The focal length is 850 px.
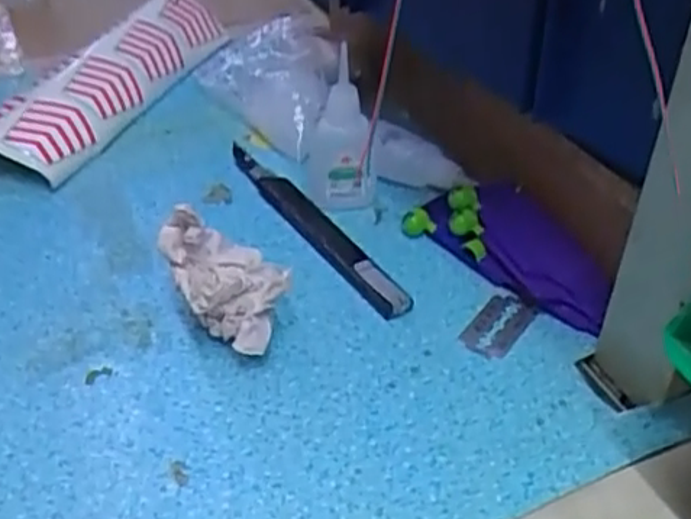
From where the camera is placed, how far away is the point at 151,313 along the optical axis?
0.384 metres

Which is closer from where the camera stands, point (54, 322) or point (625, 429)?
point (625, 429)

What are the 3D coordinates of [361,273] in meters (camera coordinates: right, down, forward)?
(0.007, 0.006, 0.395)

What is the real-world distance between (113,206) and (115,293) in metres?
0.068

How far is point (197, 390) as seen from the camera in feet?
1.150

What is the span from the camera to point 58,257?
414 mm

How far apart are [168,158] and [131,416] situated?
7.55 inches

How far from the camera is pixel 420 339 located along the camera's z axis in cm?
37.4

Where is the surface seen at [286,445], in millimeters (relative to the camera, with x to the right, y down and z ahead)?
(-23, 72, 329)

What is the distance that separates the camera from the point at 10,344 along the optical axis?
0.368 m

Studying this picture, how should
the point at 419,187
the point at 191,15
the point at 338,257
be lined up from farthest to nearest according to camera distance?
1. the point at 191,15
2. the point at 419,187
3. the point at 338,257

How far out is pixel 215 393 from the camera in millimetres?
350

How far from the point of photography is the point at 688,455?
32.5 cm

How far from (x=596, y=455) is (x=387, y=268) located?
0.420ft

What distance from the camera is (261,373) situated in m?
0.357

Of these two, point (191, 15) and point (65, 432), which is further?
point (191, 15)

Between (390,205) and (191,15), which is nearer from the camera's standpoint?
(390,205)

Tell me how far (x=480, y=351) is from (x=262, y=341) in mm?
94

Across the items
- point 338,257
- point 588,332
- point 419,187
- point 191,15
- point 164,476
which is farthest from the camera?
point 191,15

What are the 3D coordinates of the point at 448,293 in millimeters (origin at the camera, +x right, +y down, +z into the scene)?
(48, 16, 395)

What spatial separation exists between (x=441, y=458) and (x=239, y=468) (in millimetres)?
77

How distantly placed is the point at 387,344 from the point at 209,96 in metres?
0.230

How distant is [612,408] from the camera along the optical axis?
1.134ft
